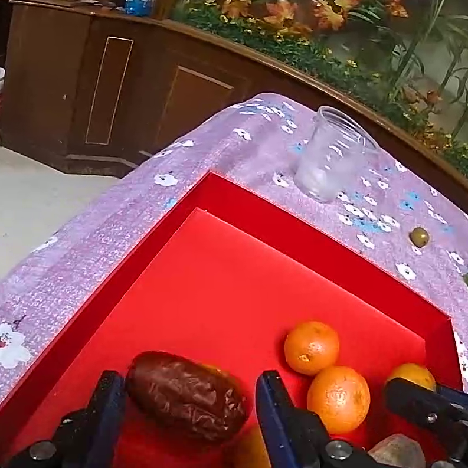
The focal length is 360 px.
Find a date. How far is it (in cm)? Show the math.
Location: (186, 405)
Edge pixels: (128, 370), (245, 421)
Span in the image = √((245 − 128)² + (421 − 370)²) = 128 px
True span ≈ 5.1 cm
Depth = focal length × true span ÷ span in the image = 360 × 5.1 ÷ 128 = 14.3 cm
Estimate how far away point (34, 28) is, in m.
1.07
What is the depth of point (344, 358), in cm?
22.3
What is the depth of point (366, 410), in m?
0.17
